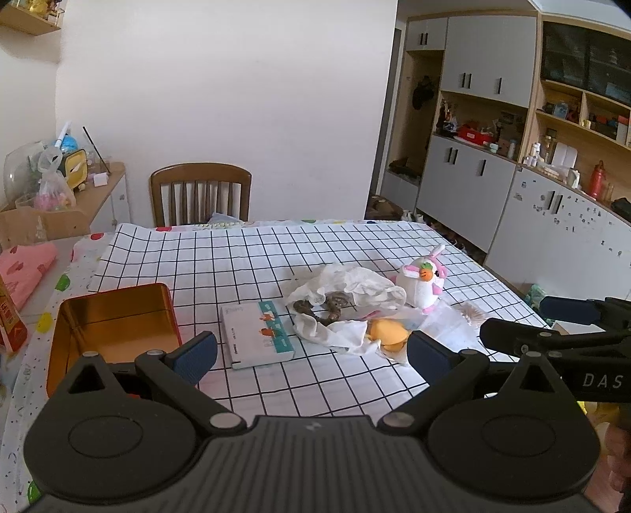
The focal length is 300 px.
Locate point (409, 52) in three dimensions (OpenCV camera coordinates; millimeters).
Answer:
(1074, -2319, 2528)

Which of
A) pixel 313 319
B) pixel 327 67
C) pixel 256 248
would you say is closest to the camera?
pixel 313 319

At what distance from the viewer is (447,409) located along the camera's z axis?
0.064 m

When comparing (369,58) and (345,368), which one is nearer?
(345,368)

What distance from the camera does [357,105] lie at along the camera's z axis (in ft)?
4.421

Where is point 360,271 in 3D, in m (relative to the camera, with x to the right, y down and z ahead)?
(0.079, 0.014, 0.490)

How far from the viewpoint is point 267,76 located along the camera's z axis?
1.119m

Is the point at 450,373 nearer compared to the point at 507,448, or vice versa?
the point at 507,448

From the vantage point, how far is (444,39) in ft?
6.589

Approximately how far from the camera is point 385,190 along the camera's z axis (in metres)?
3.337

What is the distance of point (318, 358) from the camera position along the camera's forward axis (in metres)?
0.399

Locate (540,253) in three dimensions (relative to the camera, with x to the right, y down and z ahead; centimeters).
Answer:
(165.5, -6.7, 168.3)

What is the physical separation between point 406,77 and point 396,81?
0.522ft

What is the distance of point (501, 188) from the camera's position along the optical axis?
1.925 m

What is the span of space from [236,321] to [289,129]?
3.707ft

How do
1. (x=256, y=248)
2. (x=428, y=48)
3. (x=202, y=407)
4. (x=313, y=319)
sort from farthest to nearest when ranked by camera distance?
(x=428, y=48), (x=256, y=248), (x=313, y=319), (x=202, y=407)

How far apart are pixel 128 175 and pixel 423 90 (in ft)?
10.050

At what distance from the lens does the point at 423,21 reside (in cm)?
214.6

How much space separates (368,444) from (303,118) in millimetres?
1433

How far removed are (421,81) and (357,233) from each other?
302.7cm

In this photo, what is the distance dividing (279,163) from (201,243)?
85.5 centimetres

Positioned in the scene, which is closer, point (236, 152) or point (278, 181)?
point (236, 152)

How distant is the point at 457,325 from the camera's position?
47.3 cm
